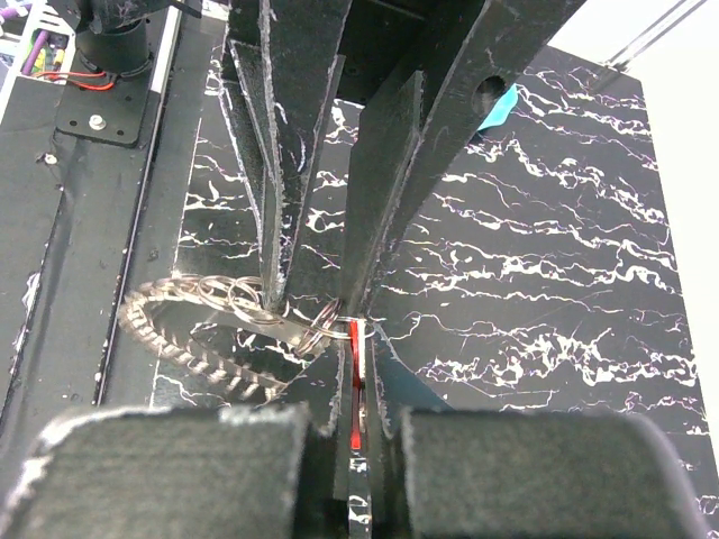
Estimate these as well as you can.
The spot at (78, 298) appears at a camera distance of 14.9 inches.
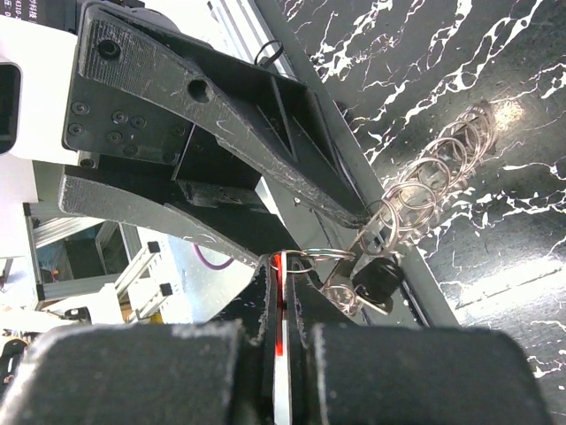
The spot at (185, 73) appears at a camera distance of 4.9 inches.
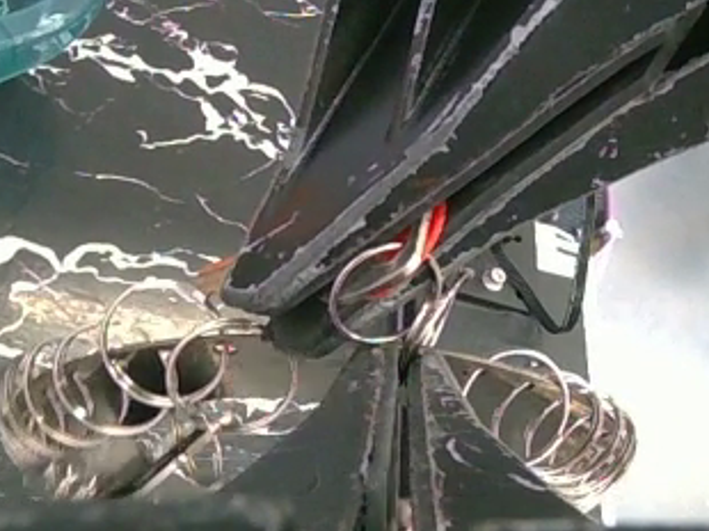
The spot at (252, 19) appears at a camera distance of 21.7 inches.
